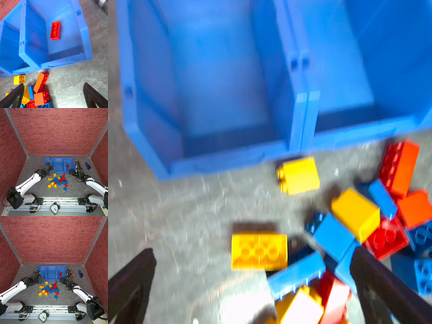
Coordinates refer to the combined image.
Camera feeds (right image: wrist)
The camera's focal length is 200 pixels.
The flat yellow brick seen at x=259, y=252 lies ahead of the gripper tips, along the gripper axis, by 9.3cm.
